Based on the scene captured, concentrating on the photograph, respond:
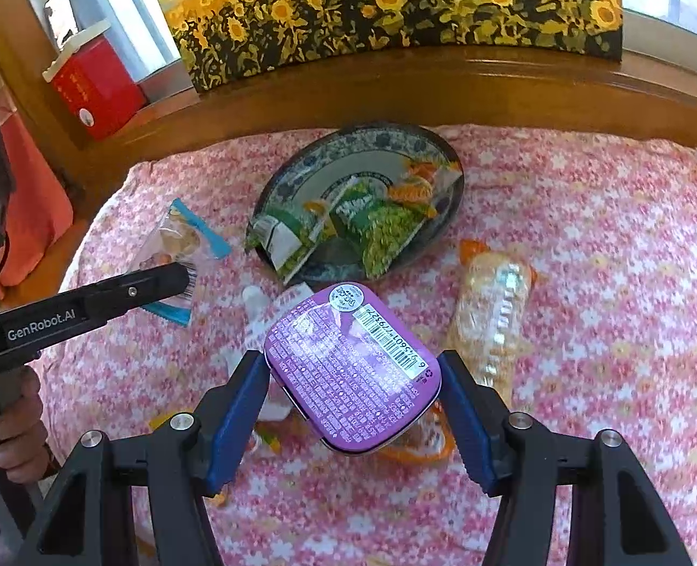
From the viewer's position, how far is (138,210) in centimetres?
38.9

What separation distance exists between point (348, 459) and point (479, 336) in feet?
0.314

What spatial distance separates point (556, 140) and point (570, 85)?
0.052 metres

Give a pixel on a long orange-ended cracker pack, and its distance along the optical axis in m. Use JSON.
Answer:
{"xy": [495, 301], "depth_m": 0.164}

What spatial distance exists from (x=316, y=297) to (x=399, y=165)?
18.8 centimetres

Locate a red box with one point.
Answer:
(94, 87)

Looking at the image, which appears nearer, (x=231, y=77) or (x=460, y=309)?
(x=460, y=309)

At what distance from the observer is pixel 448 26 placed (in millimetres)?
219

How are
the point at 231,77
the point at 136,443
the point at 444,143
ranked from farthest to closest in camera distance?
1. the point at 231,77
2. the point at 444,143
3. the point at 136,443

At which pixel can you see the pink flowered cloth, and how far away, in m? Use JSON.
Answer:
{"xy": [622, 286], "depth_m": 0.161}

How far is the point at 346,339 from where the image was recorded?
11.2 centimetres

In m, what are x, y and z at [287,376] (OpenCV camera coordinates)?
(-0.021, 0.031, 0.107)

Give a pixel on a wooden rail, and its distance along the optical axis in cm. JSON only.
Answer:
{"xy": [514, 81], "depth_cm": 20.8}

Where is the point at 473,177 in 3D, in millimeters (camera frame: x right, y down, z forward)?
(98, -82, 236)

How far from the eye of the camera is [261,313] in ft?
0.628

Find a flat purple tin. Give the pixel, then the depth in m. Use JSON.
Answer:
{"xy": [353, 366], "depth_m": 0.106}

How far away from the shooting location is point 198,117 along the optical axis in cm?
34.5

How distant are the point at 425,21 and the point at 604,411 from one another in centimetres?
32.5

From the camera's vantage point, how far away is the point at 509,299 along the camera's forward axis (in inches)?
6.38

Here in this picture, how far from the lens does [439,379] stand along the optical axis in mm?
103

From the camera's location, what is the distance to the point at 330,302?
0.120m

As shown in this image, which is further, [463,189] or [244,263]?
[244,263]

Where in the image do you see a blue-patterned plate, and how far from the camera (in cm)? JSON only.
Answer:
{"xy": [300, 172], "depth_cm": 30.0}
